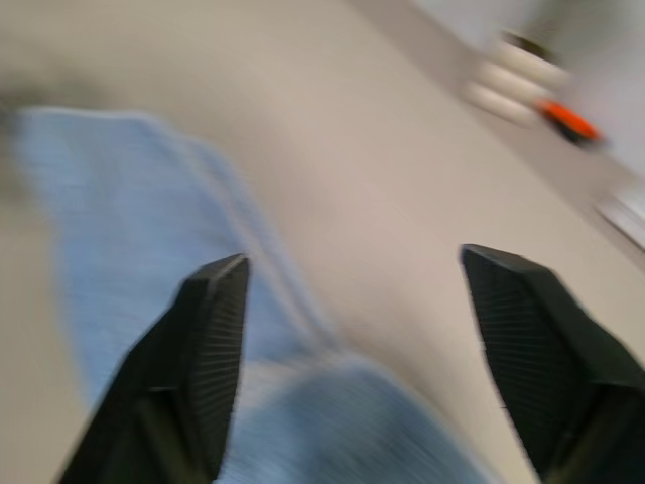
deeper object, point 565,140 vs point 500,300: Point 565,140
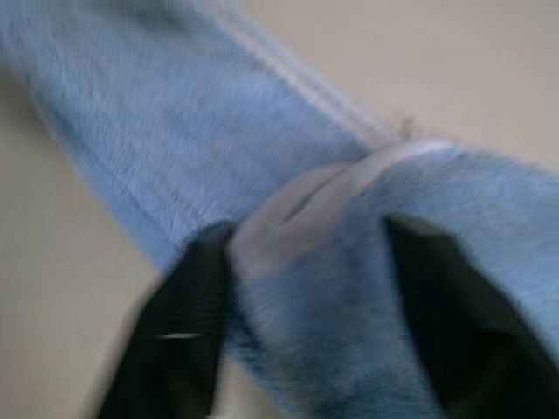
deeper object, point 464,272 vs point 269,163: Point 269,163
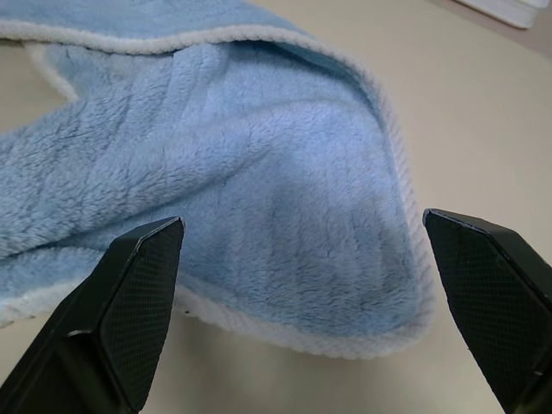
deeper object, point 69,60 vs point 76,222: Point 69,60
